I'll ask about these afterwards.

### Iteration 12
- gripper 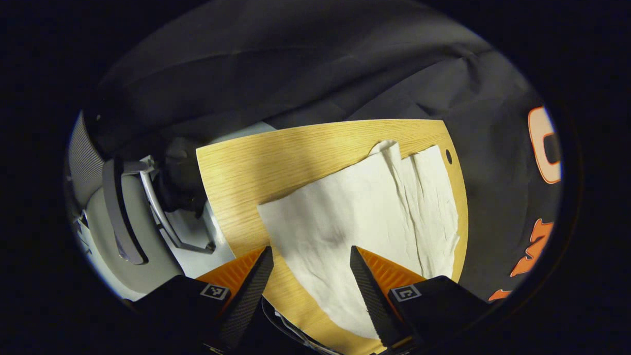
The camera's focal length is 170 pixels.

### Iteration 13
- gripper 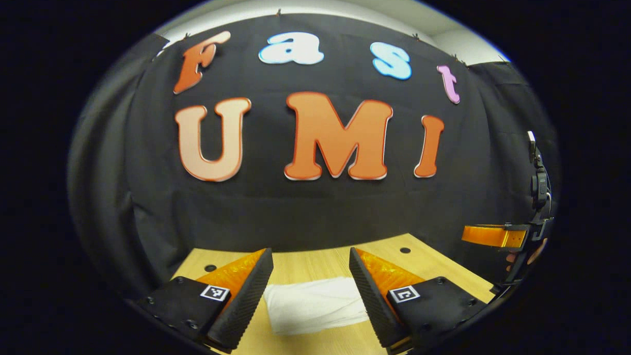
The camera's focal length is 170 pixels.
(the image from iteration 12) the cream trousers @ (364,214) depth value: 8.5 inches.
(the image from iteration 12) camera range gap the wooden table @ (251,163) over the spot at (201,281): 3.8 inches.
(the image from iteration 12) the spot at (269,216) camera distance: 6.3 inches.
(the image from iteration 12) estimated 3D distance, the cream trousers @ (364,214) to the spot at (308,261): 4.1 inches.
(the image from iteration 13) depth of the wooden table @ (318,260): 21.2 inches.
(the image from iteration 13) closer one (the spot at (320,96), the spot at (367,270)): The spot at (367,270).
